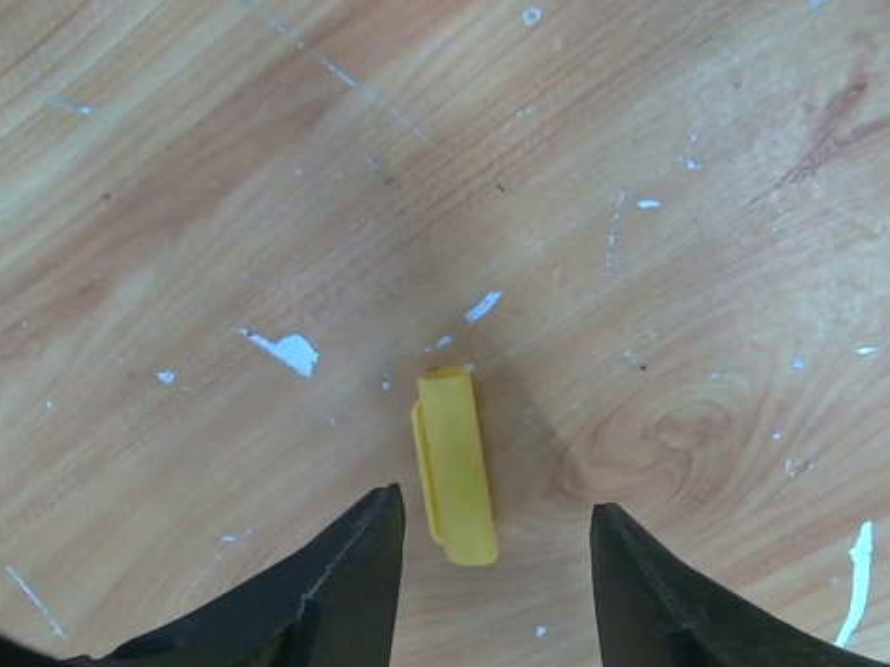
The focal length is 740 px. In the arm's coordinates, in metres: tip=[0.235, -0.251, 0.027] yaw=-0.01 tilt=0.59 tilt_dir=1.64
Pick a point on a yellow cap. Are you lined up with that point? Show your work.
Yellow cap: at (458, 511)
Spot straight below the gripper: (497, 490)
Gap right in the picture ≈ -0.008 m
Gap up in the picture ≈ -0.003 m
Picture right, in the arm's axes = (cos(yaw), sin(yaw)) = (cos(-0.01), sin(-0.01)) = (1.000, -0.010)
Picture up, in the arm's axes = (-sin(yaw), cos(yaw)) = (0.010, 1.000)
Move = gap right · picture right + gap up · picture up = -0.008 · (1.000, -0.010) + (-0.003) · (0.010, 1.000) = (-0.008, -0.003) m
Goal = tip + move = (0.235, -0.251) + (-0.008, -0.003) = (0.227, -0.254) m
Distance to move = √((-0.008)² + (-0.003)²) = 0.009 m
Lined up (within 0.02 m)? 0.009 < 0.02, so yes
